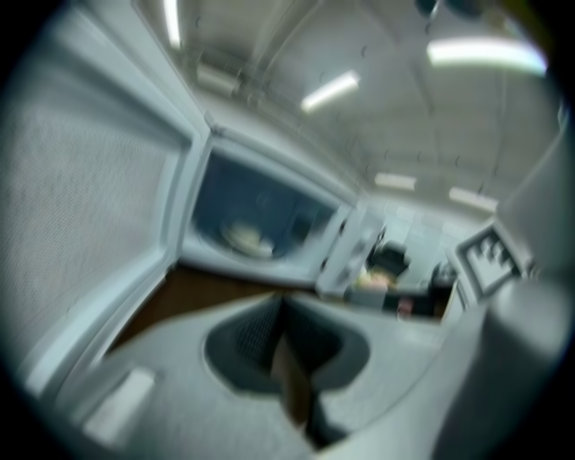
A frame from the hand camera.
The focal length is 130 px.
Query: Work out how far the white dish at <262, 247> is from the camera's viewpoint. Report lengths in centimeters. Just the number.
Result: 33.7
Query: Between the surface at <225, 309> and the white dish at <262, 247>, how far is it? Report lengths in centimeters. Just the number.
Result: 26.0
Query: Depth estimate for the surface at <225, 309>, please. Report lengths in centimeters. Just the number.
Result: 7.8
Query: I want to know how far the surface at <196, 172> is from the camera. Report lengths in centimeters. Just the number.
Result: 18.2
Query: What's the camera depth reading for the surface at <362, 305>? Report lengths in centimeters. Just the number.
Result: 12.6
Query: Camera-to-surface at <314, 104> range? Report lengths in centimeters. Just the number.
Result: 196.9
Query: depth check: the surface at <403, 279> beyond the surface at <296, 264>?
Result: yep
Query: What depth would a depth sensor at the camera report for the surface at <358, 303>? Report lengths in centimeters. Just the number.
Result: 13.2
